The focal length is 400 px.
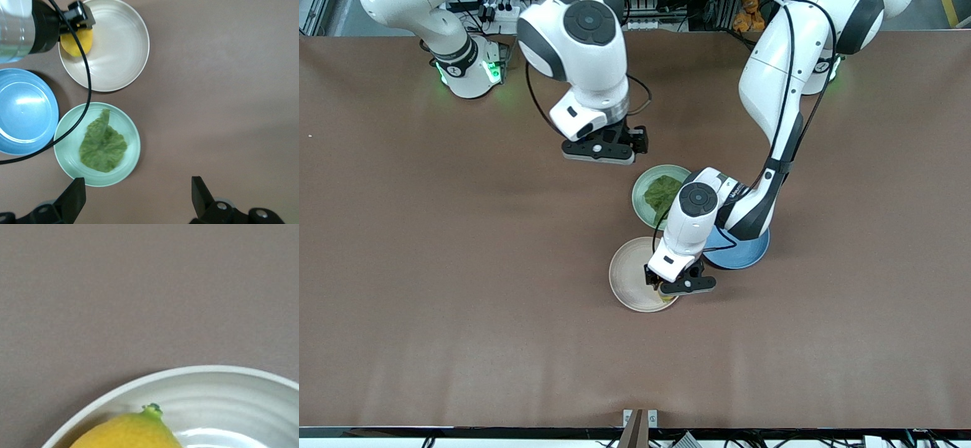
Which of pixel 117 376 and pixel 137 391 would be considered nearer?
pixel 137 391

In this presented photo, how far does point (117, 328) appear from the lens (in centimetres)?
19.8

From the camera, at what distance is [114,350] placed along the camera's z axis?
0.196m

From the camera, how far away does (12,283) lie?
19.4 centimetres

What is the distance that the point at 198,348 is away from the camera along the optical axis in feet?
0.666

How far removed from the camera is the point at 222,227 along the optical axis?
216 millimetres

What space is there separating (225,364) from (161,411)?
0.050 metres

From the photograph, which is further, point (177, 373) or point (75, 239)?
point (75, 239)

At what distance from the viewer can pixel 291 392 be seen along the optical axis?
0.591 ft

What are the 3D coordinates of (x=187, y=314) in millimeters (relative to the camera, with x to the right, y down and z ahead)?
(20, -11, 205)

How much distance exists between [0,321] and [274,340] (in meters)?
0.139

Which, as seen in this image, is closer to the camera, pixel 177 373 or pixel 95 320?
pixel 177 373

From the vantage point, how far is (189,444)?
18.5 cm

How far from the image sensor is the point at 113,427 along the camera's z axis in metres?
0.149

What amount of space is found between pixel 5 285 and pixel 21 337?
2.6 centimetres

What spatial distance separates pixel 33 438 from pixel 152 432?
0.218 ft

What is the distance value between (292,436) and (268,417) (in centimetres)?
1.5

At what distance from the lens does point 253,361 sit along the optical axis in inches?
8.13

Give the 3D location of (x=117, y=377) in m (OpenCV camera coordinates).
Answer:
(-0.016, 0.021, 0.194)

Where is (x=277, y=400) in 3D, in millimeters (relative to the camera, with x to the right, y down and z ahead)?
(59, 30, 183)

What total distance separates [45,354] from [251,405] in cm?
10.1
